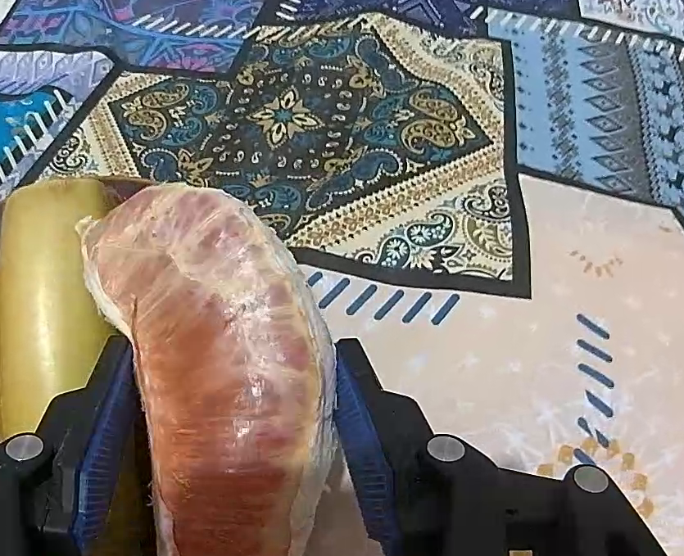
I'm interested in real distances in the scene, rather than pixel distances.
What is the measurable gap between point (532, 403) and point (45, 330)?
146 mm

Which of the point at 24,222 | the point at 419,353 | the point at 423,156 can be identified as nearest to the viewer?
the point at 24,222

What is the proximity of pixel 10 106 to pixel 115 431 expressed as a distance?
0.249 metres

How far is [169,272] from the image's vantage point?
0.363 feet

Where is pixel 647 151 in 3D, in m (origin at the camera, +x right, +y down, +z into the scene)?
(0.177, -0.063, 0.243)

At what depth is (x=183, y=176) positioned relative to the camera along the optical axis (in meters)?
0.233

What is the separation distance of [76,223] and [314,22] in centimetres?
22.7

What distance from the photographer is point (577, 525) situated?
6.7 cm

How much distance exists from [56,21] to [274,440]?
12.67 inches

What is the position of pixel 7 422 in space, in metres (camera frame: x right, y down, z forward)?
(-0.084, 0.040, 0.107)

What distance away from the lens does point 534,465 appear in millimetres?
145

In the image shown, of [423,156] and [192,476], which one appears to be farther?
[423,156]

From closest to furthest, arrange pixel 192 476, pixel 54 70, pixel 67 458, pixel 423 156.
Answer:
pixel 67 458, pixel 192 476, pixel 423 156, pixel 54 70

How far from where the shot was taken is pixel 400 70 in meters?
0.255

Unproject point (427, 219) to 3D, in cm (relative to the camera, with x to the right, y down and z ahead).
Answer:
(3.4, -2.2, 20.0)

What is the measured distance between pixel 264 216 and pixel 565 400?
0.139 metres

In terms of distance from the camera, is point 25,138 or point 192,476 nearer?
point 192,476

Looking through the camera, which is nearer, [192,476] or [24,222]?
[192,476]

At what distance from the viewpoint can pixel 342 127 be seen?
237mm

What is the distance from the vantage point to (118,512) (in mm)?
104

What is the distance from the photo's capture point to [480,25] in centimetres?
28.2

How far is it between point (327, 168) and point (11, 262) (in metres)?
0.143

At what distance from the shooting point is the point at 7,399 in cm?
10.9
